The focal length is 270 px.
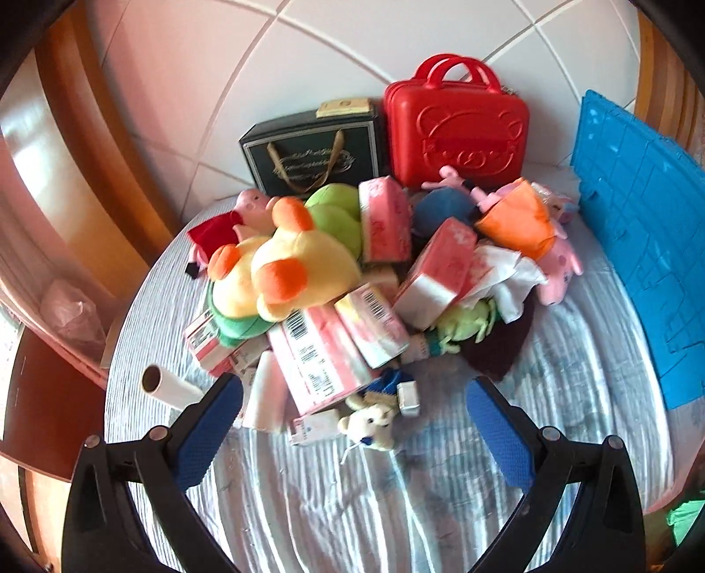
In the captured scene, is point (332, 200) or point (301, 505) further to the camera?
point (332, 200)

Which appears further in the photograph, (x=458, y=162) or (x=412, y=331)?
(x=458, y=162)

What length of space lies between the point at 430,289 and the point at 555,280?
8.67 inches

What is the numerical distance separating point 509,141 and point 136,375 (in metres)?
0.844

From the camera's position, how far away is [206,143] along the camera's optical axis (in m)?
0.527

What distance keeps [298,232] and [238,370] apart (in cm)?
20.5

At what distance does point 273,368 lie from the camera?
12.16 inches

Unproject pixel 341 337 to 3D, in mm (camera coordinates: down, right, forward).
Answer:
(39, -11, 270)

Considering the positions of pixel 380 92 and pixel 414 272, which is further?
pixel 380 92

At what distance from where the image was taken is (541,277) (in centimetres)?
26.8

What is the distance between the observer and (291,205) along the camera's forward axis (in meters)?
0.242

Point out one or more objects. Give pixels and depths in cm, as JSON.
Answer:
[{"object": "small bear", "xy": [369, 426], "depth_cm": 26.0}]

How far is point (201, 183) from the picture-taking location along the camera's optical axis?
24.27 inches

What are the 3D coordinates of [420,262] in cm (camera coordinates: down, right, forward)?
(-3.9, 7.4, 28.7)

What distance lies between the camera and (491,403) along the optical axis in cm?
8.5

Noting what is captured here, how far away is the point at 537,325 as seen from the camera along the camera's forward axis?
33.2cm

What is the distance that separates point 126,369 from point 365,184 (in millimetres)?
550

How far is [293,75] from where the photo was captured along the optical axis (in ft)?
1.401
